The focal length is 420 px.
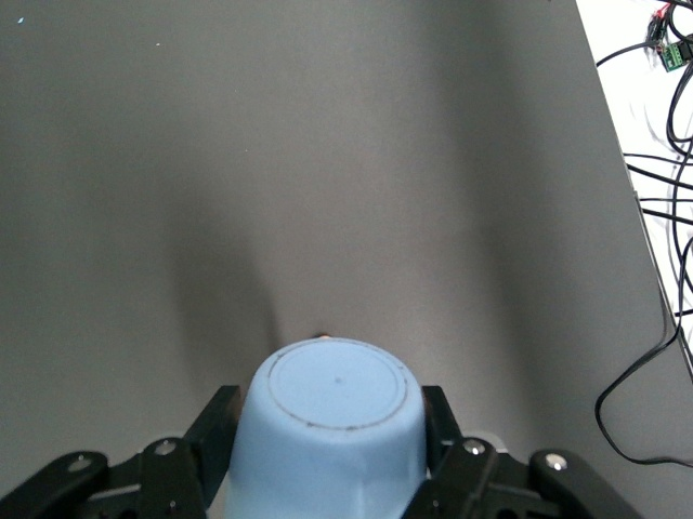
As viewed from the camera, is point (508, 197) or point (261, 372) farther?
point (508, 197)

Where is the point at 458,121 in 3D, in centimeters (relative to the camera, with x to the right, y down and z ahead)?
(12.5, -16.0, 47.9)

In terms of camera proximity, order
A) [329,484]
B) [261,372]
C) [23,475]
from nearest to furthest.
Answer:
[329,484], [261,372], [23,475]

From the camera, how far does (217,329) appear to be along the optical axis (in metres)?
0.443

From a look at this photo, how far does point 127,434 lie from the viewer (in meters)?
0.428

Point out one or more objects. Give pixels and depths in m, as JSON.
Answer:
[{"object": "cup", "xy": [337, 434], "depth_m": 0.108}]

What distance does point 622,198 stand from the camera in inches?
18.96

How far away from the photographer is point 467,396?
0.451 metres

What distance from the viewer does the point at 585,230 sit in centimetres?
47.6

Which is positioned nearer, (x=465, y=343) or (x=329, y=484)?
(x=329, y=484)

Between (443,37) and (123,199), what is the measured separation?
1.333 feet

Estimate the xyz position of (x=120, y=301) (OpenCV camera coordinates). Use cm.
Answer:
(-24.2, 4.3, 44.0)

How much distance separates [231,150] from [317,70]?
135 millimetres

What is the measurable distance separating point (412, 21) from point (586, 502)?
52.1 cm

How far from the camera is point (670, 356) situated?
18.41 inches

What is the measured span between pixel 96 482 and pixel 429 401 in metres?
0.096

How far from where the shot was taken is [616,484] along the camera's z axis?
1.479 feet

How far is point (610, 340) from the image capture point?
46.5 centimetres
